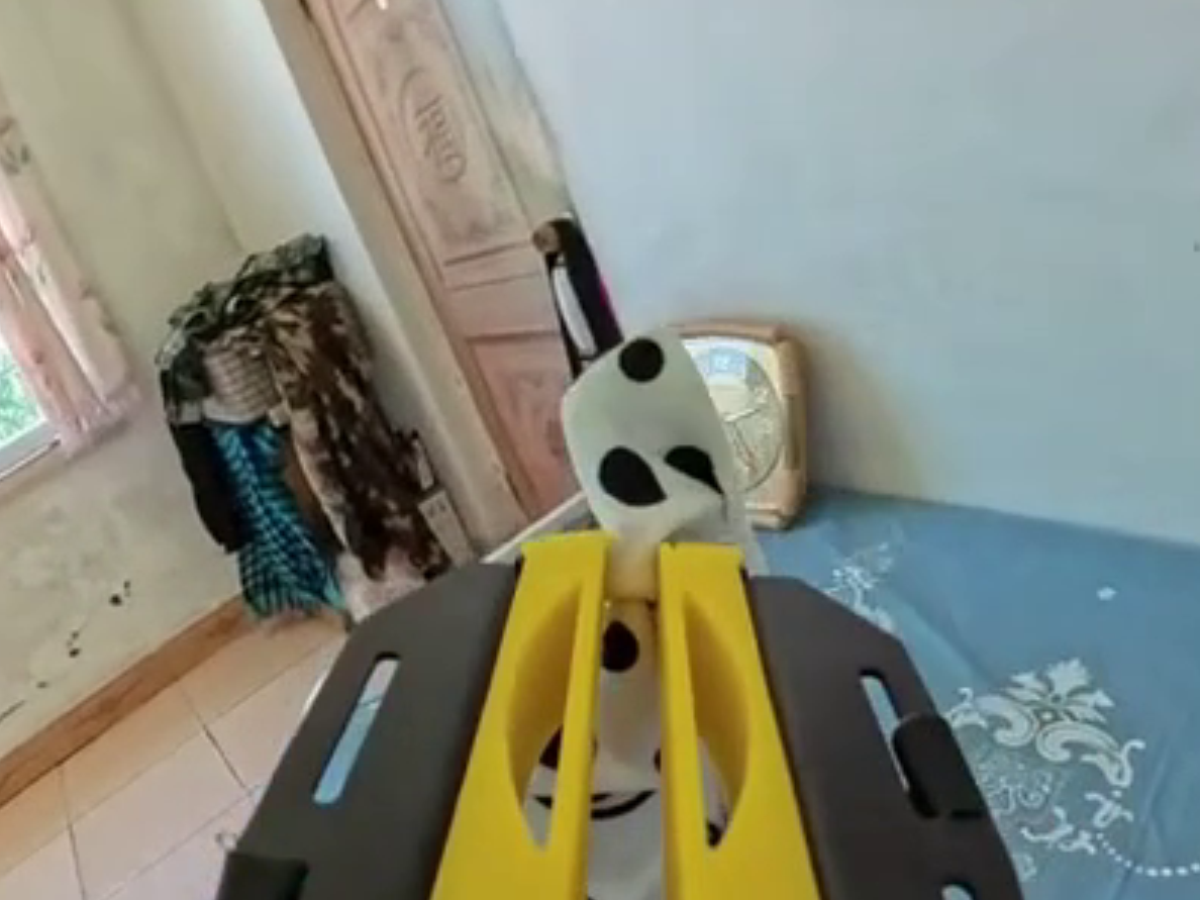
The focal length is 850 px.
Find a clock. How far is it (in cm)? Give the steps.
Location: (750, 365)
Edges: (733, 323), (799, 509)
Size in the image = sqrt((799 - 733)**2 + (509 - 323)**2) = 197 px
Physical size ~ 38.9 cm
Distance from the camera = focal length * physical size / size in the image = 850 * 38.9 / 197 = 167.8 cm
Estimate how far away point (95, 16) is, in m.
2.767
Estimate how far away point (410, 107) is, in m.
2.188
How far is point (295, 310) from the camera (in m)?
2.734
